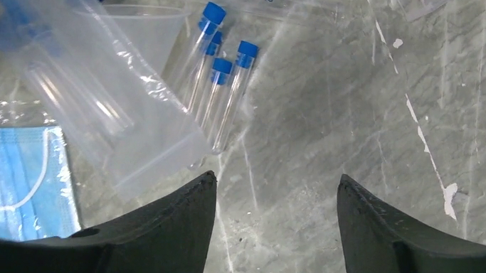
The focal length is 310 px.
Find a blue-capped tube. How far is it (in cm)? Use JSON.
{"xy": [218, 136], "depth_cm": 23.1}
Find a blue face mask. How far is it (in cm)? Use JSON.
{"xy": [33, 215], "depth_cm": 23.7}
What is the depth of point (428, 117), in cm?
23.5
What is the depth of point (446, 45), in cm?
22.5
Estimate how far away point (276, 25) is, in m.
0.22
